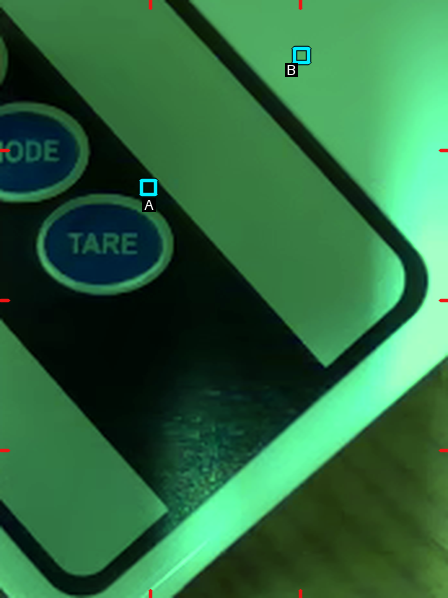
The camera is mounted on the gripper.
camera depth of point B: 96 mm.
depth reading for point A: 97 mm.
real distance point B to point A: 21 mm.
